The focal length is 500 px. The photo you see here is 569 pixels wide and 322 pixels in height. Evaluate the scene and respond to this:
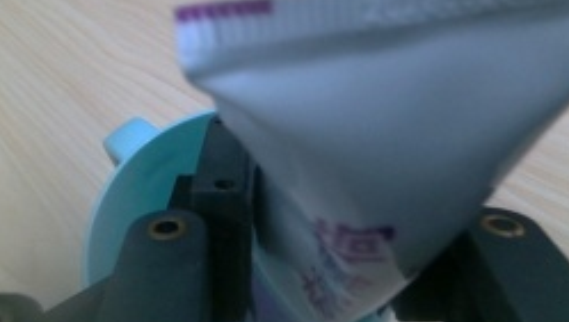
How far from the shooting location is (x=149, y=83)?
32.3cm

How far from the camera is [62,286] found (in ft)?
0.777

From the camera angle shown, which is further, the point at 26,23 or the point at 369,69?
the point at 26,23

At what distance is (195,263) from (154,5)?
0.355 m

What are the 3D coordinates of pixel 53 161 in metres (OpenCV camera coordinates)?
(-0.138, 0.000, 0.291)

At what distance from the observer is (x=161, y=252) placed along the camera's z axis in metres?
0.065

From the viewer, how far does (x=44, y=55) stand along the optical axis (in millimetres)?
355

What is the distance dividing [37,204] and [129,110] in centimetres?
7.8

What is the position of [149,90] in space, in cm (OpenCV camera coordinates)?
(-8.9, -4.7, 32.0)

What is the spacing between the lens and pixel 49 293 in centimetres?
23.6

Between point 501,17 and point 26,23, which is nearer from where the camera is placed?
point 501,17

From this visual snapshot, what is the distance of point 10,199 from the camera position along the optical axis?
0.905ft

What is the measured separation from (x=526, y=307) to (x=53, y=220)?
0.254 m

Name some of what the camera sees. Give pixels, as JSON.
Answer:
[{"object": "toothpaste tube", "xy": [414, 129]}]

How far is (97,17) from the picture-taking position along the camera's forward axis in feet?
1.244

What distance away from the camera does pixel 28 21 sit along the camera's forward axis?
1.267ft

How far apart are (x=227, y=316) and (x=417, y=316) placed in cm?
3.1

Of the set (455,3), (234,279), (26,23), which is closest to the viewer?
(455,3)
